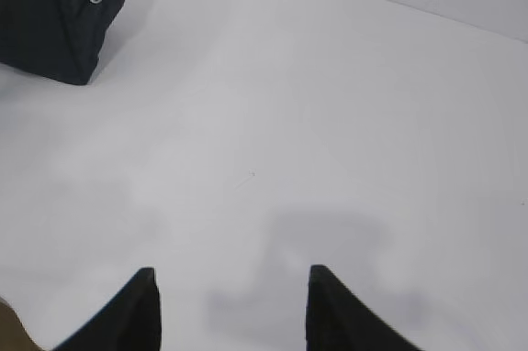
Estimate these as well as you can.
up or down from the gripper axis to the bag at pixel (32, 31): up
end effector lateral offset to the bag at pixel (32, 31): 176 mm to the left
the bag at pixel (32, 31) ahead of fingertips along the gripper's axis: 350 mm
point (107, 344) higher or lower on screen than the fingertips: lower
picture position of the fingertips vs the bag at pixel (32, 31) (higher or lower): lower
